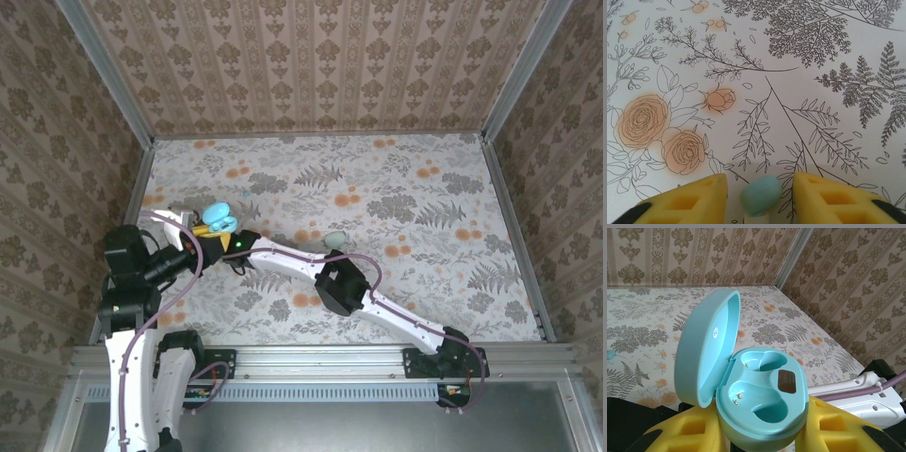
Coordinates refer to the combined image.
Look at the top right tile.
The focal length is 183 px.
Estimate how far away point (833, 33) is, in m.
0.125
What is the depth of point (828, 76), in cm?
11.5
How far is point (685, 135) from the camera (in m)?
0.116
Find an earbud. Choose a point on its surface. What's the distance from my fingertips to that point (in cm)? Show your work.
Where the fingertips would meet: pixel (760, 181), depth ~ 9.3 cm
Earbud: pixel (760, 196), depth ~ 8.8 cm
Ahead = object depth - fingertip depth = 8.8 - 9.3 = -0.5 cm
Right of the fingertips ~ 0.0 cm
Down from the fingertips ~ 0.5 cm
Straight-line distance = sqrt(ahead**2 + right**2 + down**2) = sqrt((-0.5)**2 + 0.0**2 + 0.5**2) = 0.7 cm
